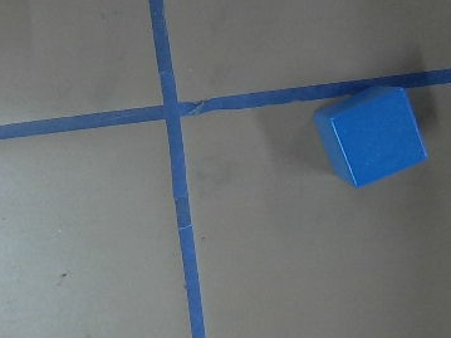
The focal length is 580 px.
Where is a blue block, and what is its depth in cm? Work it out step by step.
Location: (368, 132)
Edge pixels: (328, 153), (414, 117)
Size in the image = √((414 - 328)² + (153 - 117)²) = 93 px
True size ≈ 5.8 cm
Distance from the camera = focal length · true size / size in the image = 580 · 5.8 / 93 = 36.2 cm
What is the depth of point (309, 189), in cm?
42.1
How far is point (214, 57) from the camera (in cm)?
40.0
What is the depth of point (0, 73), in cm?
40.0
